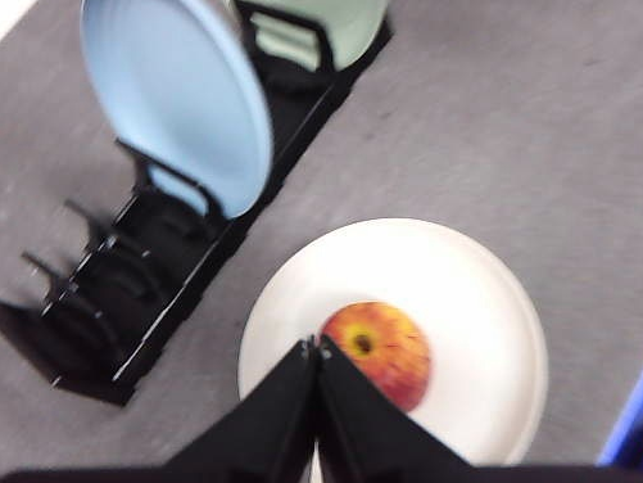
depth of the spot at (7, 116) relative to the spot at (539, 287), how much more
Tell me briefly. Looks like 26.9 centimetres.
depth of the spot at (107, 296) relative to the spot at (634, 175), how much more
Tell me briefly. Looks like 6.9 centimetres.
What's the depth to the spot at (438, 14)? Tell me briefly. Roughly 54.9 centimetres from the viewpoint.
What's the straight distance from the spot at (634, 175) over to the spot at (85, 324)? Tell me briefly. The distance is about 44.1 centimetres.
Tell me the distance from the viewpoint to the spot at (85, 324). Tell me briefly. 48.2 centimetres.
